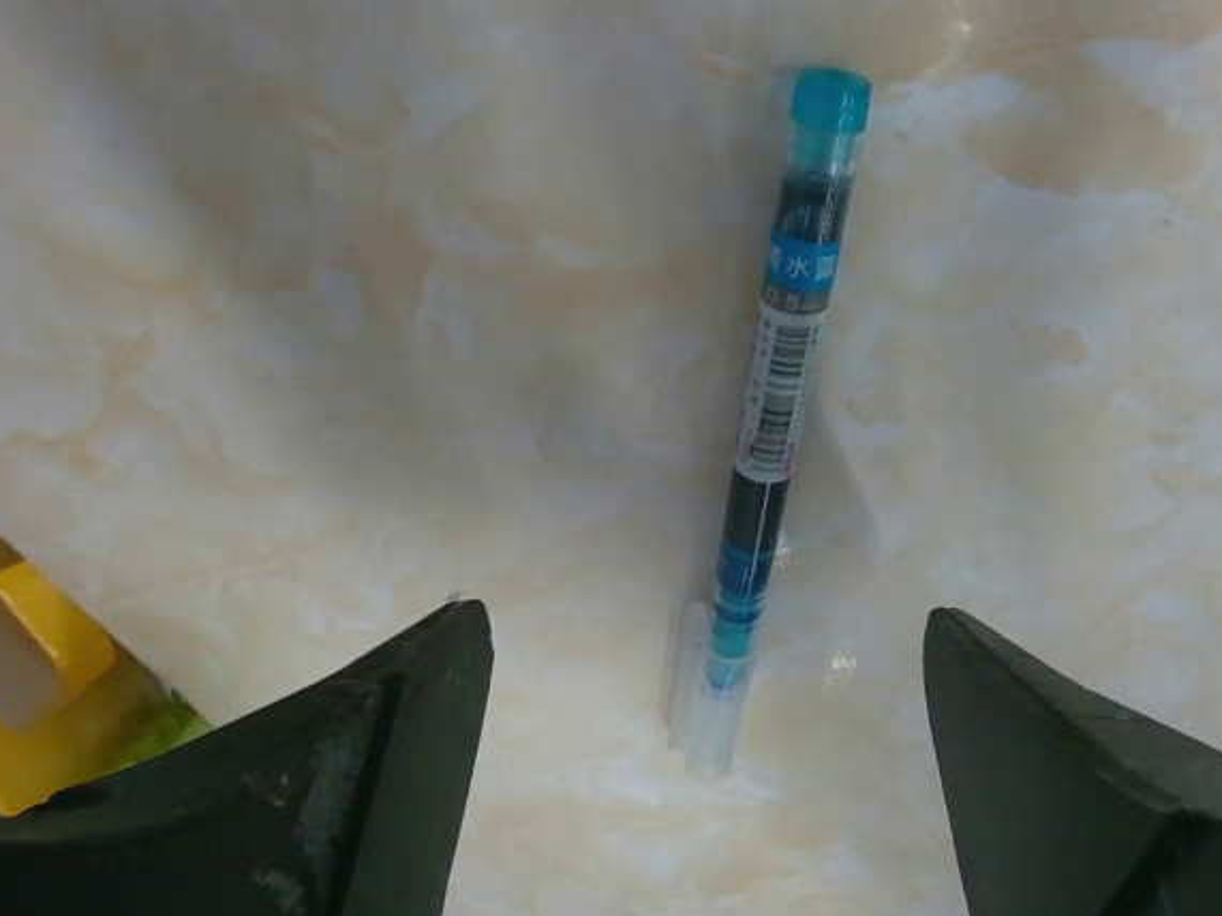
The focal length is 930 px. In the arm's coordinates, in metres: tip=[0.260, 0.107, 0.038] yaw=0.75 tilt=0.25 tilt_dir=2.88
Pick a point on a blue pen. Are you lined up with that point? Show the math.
Blue pen: pixel (833, 90)
Where the gripper would land: (713, 563)
Error right in the image ≈ 0.014 m
Error up in the image ≈ 0.078 m
Image right, in the arm's axes = (cos(yaw), sin(yaw)) = (cos(0.75), sin(0.75)) = (0.732, 0.682)
Image up, in the arm's axes = (-sin(yaw), cos(yaw)) = (-0.682, 0.732)
Move = error right × image right + error up × image up = 0.014 × (0.732, 0.682) + 0.078 × (-0.682, 0.732) = (-0.043, 0.067) m
Goal = tip + move = (0.260, 0.107) + (-0.043, 0.067) = (0.217, 0.174) m
Length of the move = √((-0.043)² + 0.067²) = 0.080 m
Lined up (within 0.02 m)? 0.080 ≥ 0.02, so no
